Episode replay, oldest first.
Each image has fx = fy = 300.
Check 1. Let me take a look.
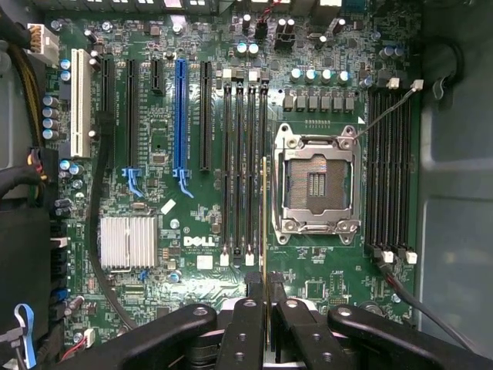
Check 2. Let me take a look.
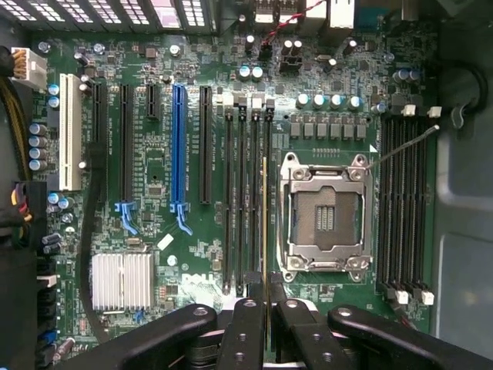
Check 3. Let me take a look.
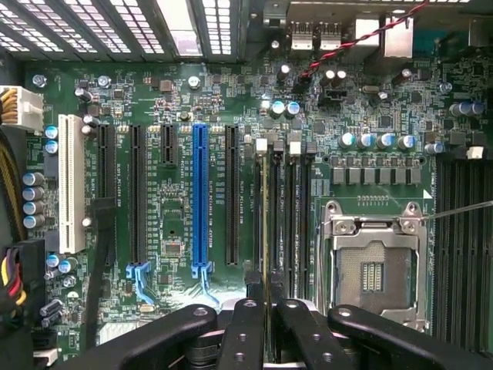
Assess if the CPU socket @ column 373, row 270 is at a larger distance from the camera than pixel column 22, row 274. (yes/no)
Yes
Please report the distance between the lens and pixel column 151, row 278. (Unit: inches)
Somewhere near 8.0 inches.
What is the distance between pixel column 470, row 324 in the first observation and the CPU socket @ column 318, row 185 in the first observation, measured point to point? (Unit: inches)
Around 5.8 inches, point to point.
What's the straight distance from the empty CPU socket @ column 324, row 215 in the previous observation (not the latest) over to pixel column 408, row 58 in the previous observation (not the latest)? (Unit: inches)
The distance is about 5.7 inches.
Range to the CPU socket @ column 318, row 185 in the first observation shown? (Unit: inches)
I'd estimate 10.3 inches.
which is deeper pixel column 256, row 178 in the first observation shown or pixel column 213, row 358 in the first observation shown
Looks like pixel column 256, row 178 in the first observation shown.
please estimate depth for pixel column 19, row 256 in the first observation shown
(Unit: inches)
Around 7.9 inches.
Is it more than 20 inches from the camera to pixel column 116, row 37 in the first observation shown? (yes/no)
No
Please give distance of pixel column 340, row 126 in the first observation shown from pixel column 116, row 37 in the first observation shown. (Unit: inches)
I get 8.1 inches.
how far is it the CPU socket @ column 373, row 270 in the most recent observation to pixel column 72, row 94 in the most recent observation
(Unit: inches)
They're about 9.2 inches apart.
